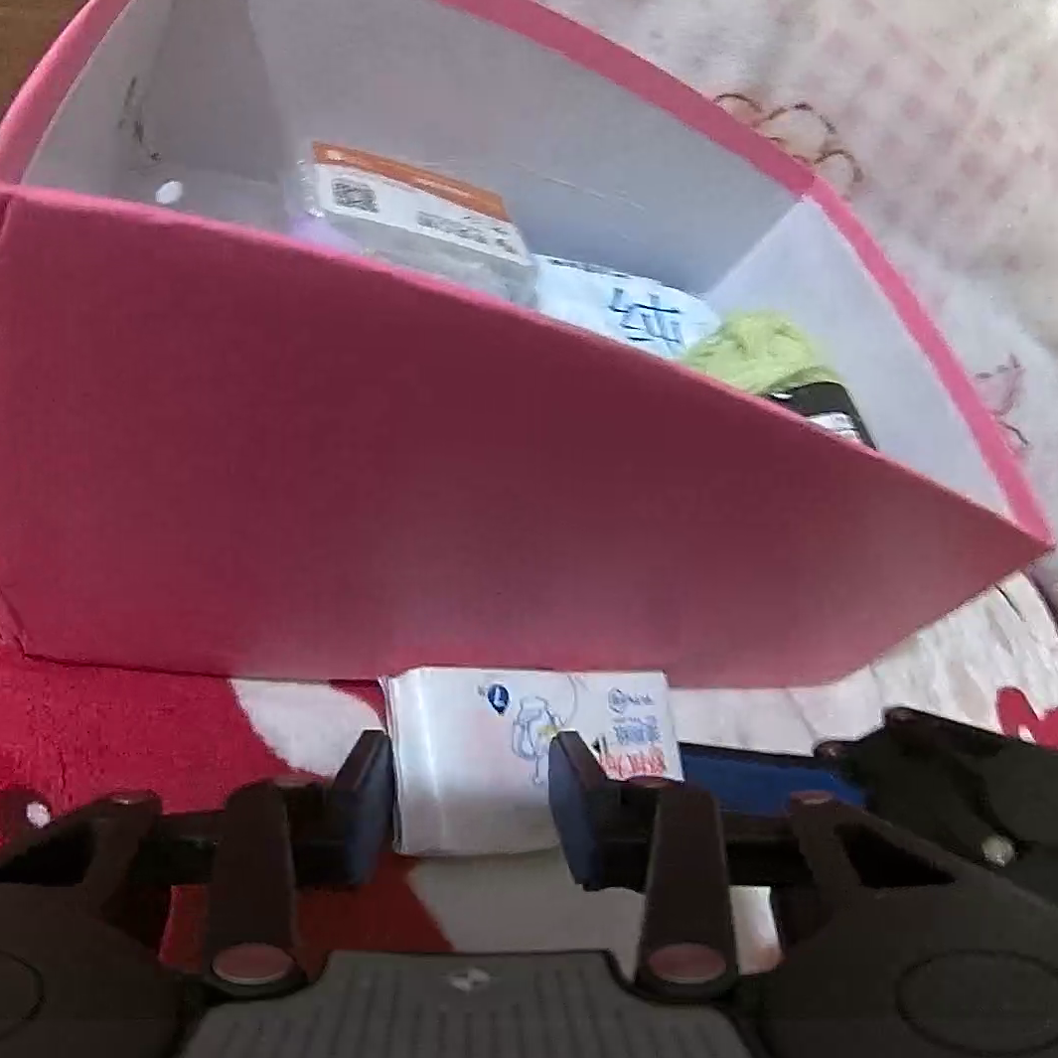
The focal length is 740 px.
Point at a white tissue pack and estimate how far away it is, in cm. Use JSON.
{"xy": [517, 756], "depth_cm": 15.8}
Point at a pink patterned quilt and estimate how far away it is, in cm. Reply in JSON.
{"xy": [1001, 190], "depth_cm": 28.8}
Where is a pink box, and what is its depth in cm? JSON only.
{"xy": [415, 488], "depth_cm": 10.3}
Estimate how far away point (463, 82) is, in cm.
22.2
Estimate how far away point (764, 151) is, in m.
0.260
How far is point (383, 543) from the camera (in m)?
0.114
